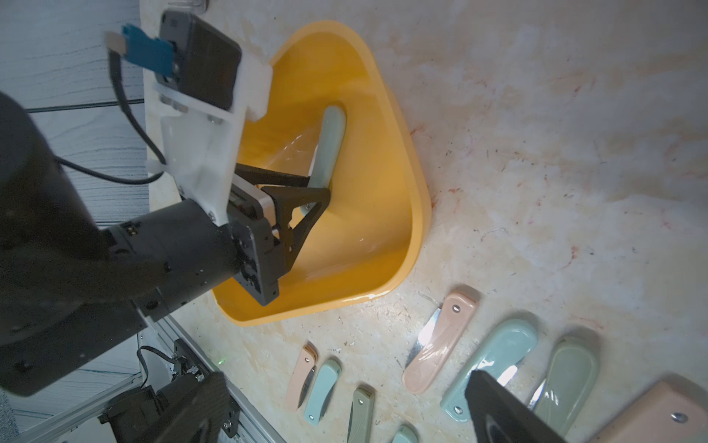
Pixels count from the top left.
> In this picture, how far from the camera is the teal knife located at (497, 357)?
17.4 cm
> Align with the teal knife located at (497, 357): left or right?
right
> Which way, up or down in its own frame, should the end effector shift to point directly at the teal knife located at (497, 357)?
down
